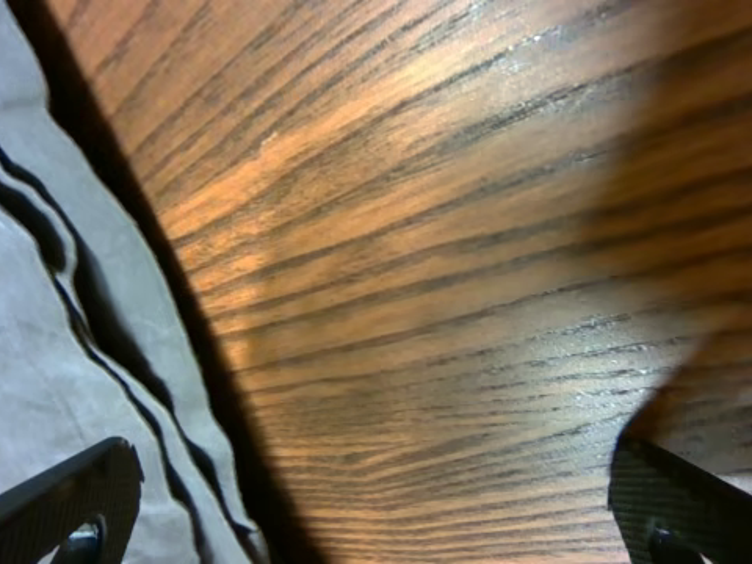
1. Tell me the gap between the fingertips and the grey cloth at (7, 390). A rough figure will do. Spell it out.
Six inches
